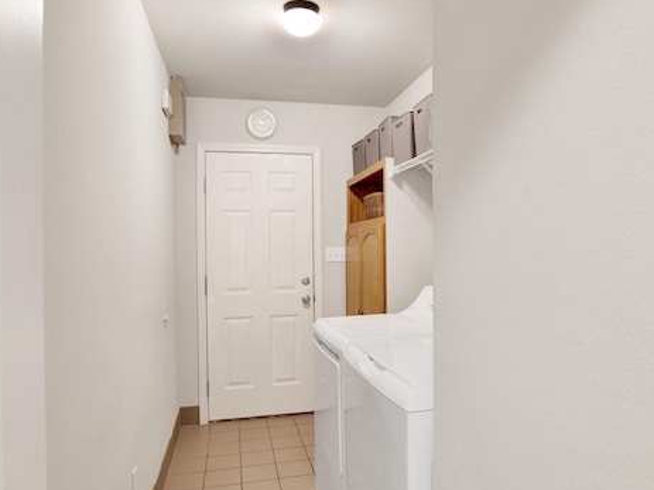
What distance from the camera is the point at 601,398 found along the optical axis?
612mm

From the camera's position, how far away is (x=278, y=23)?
2362 mm

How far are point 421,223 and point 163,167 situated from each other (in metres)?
1.60

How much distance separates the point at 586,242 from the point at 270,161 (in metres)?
3.09

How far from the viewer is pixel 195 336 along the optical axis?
347 cm

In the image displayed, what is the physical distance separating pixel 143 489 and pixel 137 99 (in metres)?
1.72

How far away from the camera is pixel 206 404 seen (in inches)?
136

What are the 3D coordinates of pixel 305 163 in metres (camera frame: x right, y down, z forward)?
(-0.16, -0.64, 3.60)

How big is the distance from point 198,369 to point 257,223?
46.0 inches

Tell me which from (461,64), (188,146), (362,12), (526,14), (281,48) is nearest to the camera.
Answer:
(526,14)

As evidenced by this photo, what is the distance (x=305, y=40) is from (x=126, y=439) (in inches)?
83.5

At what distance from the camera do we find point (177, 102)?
3.01 metres

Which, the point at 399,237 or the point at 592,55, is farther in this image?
the point at 399,237

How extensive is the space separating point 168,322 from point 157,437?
73 centimetres

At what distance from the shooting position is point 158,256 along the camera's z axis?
2629 mm

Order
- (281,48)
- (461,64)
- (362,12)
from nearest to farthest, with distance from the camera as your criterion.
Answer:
(461,64) < (362,12) < (281,48)

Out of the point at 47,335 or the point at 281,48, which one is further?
the point at 281,48

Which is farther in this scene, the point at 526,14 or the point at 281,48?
the point at 281,48

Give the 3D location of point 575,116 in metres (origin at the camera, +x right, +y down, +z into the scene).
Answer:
(0.37, -0.19, 0.66)

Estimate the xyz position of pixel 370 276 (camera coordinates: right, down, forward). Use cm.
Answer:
(29, 20, 293)

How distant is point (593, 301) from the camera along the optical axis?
626 mm

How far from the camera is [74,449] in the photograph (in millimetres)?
1197

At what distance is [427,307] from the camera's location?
2.35 metres
